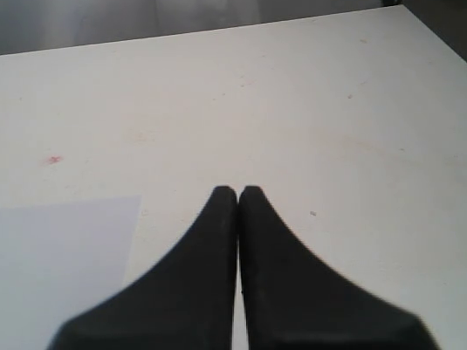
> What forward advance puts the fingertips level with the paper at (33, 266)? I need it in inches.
Around 6.8 inches
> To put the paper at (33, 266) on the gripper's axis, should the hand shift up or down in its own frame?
Down
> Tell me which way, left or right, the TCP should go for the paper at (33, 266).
Left
